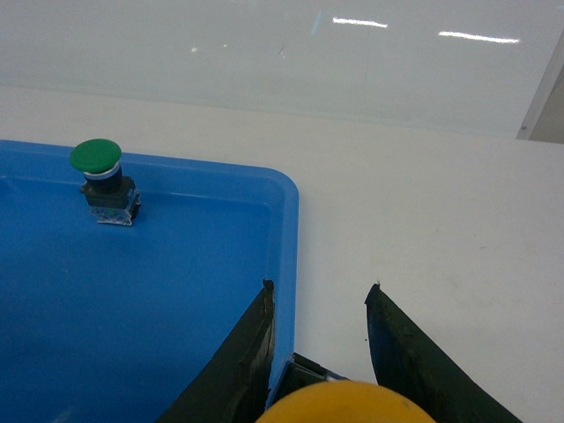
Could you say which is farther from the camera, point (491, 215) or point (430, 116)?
point (430, 116)

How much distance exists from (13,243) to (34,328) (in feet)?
0.29

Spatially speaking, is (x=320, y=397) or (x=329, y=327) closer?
(x=320, y=397)

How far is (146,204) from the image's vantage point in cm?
34.0

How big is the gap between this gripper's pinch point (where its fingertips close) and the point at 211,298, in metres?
0.20

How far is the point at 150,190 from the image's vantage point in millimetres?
351

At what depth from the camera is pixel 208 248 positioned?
315 millimetres

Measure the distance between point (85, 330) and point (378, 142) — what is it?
38.0 cm

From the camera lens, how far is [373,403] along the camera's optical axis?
0.210 feet

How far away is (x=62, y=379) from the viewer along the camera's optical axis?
0.775 feet

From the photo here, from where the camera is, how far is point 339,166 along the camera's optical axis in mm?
418

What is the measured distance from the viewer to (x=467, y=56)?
46.1 cm

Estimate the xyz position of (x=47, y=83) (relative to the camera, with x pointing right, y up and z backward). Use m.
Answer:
(-0.324, 0.185, -0.476)

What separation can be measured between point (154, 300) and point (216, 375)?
233mm

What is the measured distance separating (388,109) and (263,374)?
48.1 cm

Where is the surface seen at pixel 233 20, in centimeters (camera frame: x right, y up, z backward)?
(-6.6, 24.7, -43.5)

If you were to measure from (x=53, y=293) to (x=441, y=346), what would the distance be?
30.7 cm

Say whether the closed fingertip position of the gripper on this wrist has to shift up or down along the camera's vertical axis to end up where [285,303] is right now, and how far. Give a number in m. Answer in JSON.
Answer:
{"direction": "down", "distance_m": 0.038}

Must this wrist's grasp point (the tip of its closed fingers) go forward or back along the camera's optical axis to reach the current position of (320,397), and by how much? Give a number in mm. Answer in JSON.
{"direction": "back", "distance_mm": 40}

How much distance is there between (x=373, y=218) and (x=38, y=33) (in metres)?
0.47

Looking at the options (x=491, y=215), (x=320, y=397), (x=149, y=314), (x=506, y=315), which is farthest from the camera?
(x=491, y=215)

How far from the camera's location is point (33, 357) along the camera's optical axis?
9.59 inches

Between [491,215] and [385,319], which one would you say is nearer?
[385,319]

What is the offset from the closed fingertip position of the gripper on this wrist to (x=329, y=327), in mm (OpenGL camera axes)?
(24, -62, -178)

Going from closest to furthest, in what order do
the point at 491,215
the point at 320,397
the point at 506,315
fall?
the point at 320,397 → the point at 506,315 → the point at 491,215

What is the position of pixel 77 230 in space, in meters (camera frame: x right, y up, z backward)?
(-0.187, -0.009, -0.315)

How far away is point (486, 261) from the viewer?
1.126 ft
